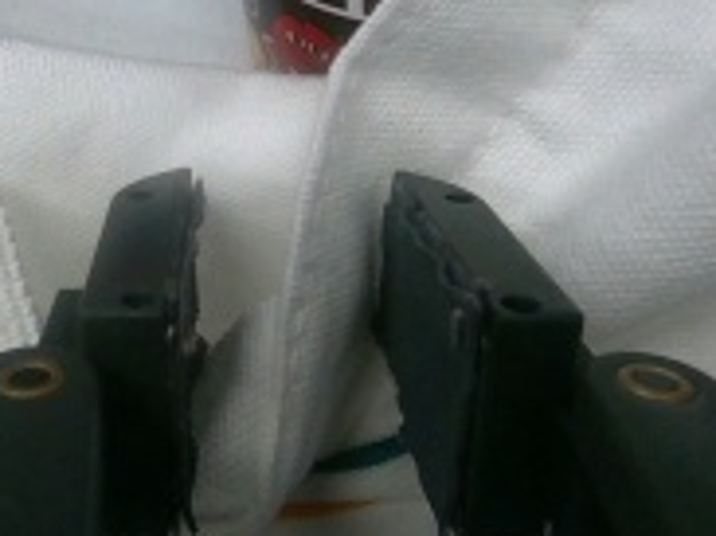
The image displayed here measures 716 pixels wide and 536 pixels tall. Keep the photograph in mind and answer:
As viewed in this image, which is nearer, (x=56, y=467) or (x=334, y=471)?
(x=56, y=467)

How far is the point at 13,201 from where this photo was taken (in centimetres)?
9.4

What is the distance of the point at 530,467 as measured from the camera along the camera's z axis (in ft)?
0.251

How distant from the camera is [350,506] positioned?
102mm

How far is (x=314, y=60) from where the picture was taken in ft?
0.398

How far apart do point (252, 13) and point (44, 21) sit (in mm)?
69

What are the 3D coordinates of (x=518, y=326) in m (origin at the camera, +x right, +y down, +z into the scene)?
(0.012, 0.005, 0.071)

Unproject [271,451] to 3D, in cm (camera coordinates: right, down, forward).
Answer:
(-0.9, 1.9, 8.9)

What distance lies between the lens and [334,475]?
0.335ft

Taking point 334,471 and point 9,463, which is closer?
point 9,463

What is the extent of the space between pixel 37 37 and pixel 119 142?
3.22 inches

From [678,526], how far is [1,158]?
7.8 cm

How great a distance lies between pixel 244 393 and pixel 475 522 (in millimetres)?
26

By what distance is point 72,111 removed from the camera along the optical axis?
0.107 metres

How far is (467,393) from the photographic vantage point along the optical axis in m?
0.074

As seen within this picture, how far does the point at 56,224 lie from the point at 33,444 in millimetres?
44

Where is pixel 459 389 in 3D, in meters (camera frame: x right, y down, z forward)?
(0.008, 0.010, 0.076)

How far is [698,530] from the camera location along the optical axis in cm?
5.7

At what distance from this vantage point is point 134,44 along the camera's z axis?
0.167m
